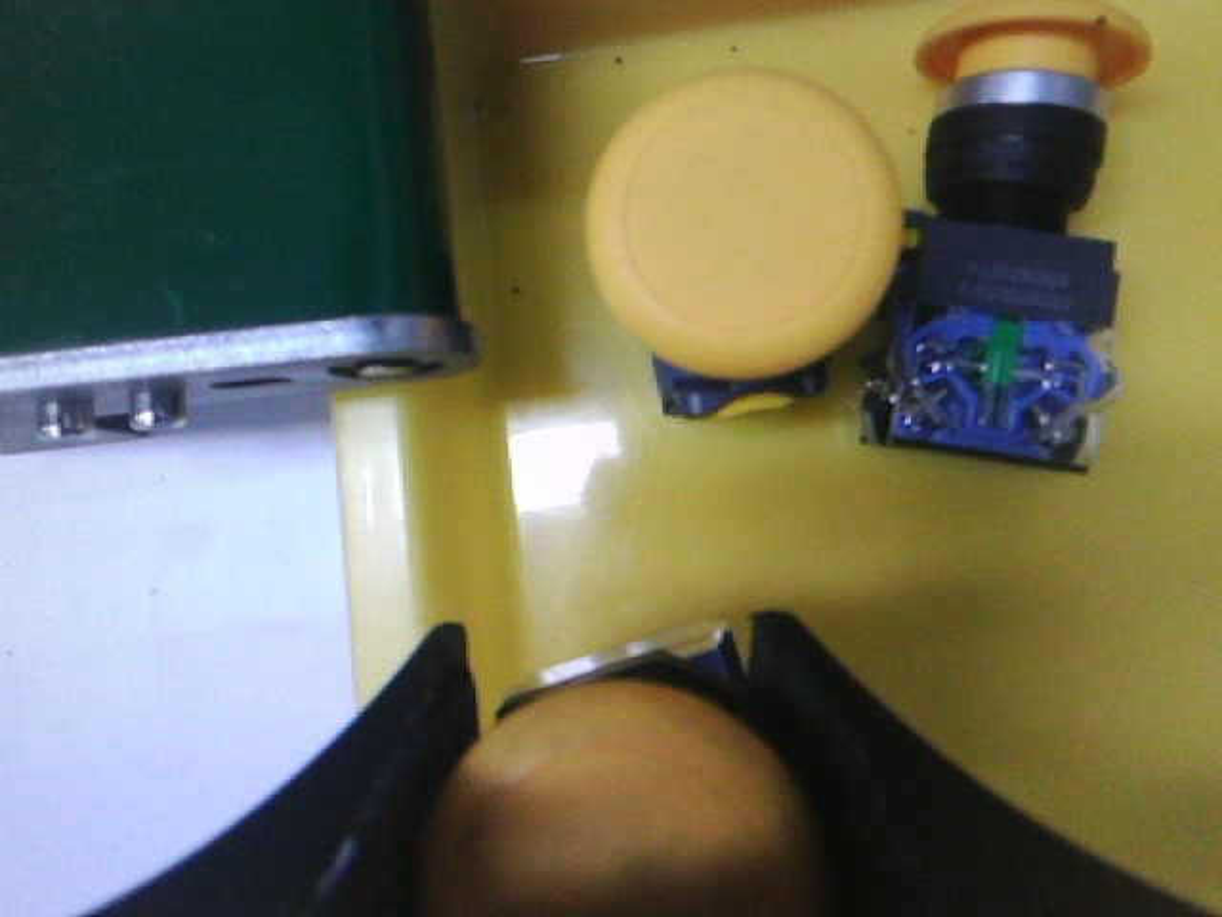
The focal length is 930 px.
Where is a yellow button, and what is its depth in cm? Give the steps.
Position in the image: (745, 220)
Opposite edges: (633, 334), (855, 112)
Apparent span = sqrt((855 - 633)**2 + (334 - 112)**2) = 314 px
Actual span ~ 3.7 cm
Distance = focal length * actual span / apparent span = 930 * 3.7 / 314 = 11.0 cm
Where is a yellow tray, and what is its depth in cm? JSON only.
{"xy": [1033, 612], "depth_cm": 17.9}
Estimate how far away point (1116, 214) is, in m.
0.183
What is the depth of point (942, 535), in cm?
18.1
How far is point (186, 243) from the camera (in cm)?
12.4
